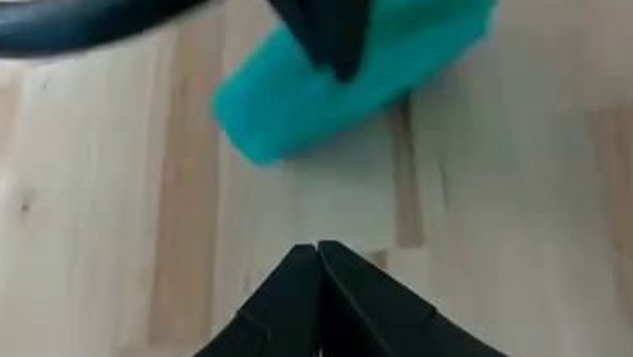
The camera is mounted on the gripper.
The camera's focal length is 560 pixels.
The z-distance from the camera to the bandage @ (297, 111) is twenty centimetres.
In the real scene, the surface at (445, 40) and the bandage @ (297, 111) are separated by six centimetres, point to point.
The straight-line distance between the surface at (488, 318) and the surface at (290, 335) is sixteen centimetres.
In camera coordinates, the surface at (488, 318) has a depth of twenty-one centimetres.
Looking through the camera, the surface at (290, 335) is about seven centimetres away.
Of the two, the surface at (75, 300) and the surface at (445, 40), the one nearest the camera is the surface at (445, 40).
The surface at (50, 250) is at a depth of twenty-seven centimetres.
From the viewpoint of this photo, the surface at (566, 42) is twenty-four centimetres away.
